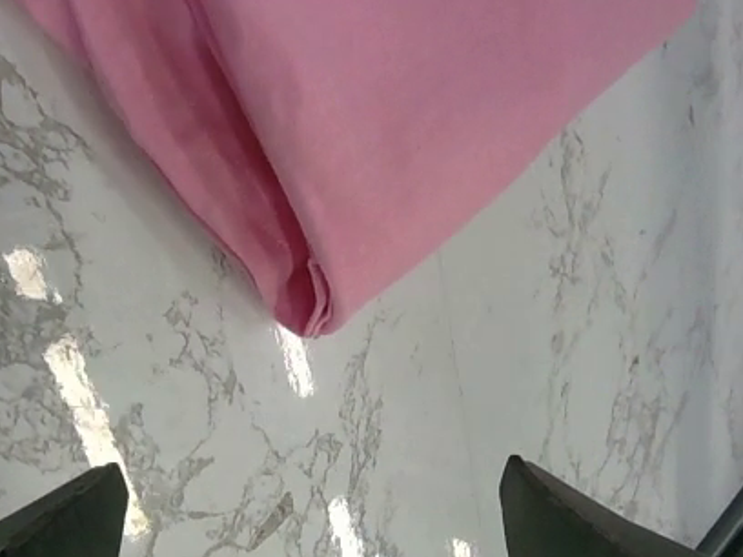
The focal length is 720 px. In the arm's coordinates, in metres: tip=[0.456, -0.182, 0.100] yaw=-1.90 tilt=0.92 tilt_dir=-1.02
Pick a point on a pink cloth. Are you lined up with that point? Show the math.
Pink cloth: at (335, 101)
Where the gripper would land, going straight down: (124, 397)
Offset right in the picture ≈ 0.049 m
Offset up in the picture ≈ 0.084 m
Picture right, in the arm's axes = (cos(yaw), sin(yaw)) = (cos(-1.90), sin(-1.90)) = (-0.323, -0.946)
Picture up, in the arm's axes = (-sin(yaw), cos(yaw)) = (0.946, -0.323)
Move = offset right × picture right + offset up × picture up = 0.049 × (-0.323, -0.946) + 0.084 × (0.946, -0.323) = (0.064, -0.073) m
Goal = tip + move = (0.456, -0.182) + (0.064, -0.073) = (0.520, -0.255) m
Length of the move = √(0.064² + (-0.073)²) = 0.097 m
Lined up (within 0.02 m)? 0.097 ≥ 0.02, so no
